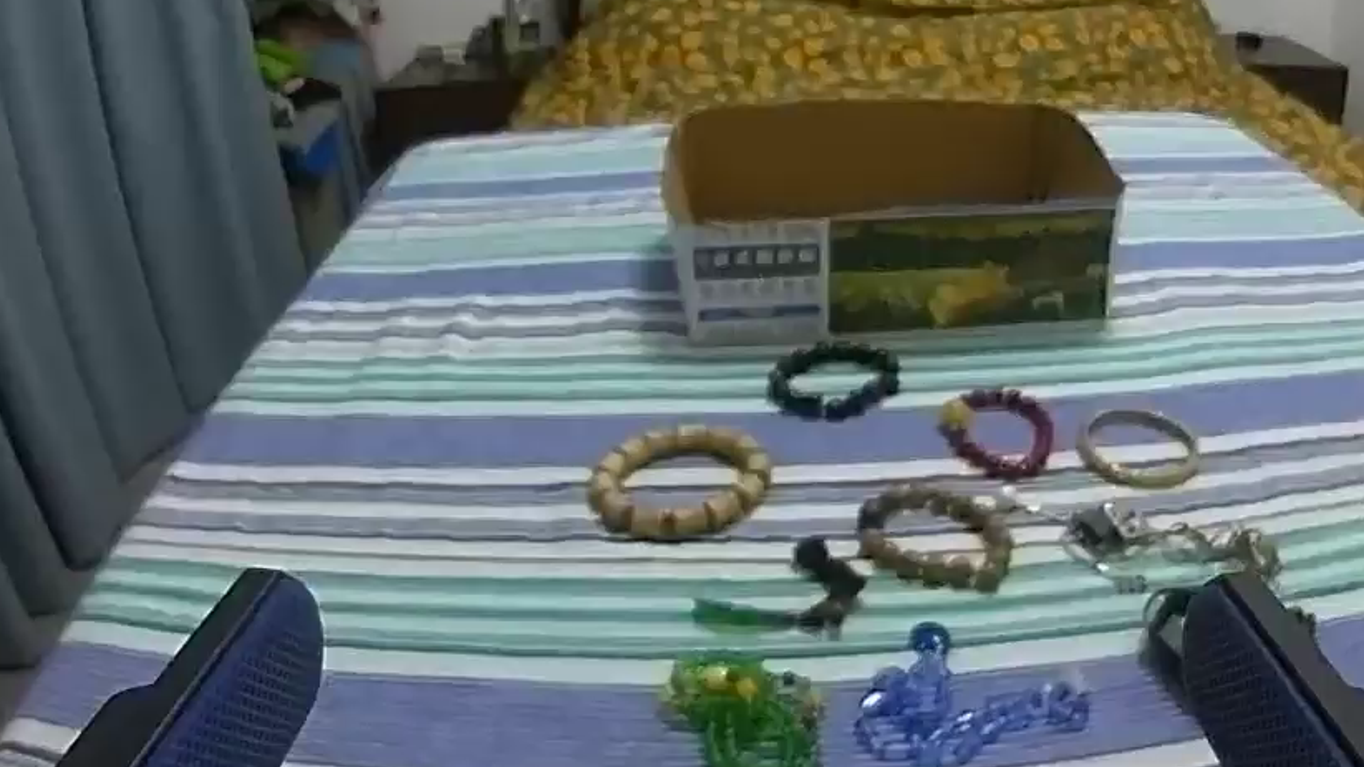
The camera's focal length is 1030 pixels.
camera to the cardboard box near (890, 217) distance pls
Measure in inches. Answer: about 23.6in
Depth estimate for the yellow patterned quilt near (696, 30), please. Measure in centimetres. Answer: about 234.3cm
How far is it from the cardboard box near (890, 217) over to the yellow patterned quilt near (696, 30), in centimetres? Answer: about 184.1cm
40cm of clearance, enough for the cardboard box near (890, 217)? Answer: yes
